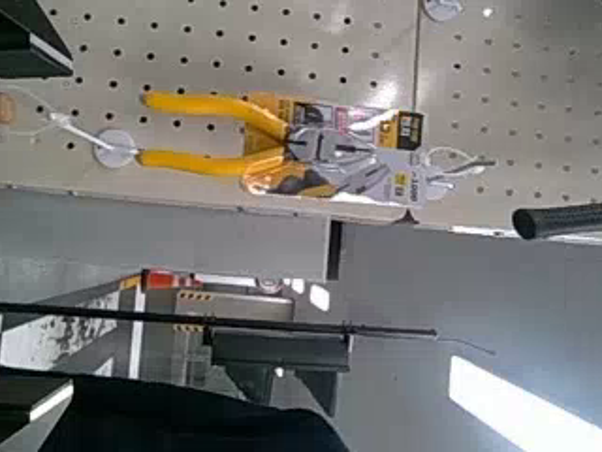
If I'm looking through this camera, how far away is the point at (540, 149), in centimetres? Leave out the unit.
40.5

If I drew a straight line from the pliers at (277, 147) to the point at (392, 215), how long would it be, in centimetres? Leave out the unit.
14.8

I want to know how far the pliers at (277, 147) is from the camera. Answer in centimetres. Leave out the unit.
27.4

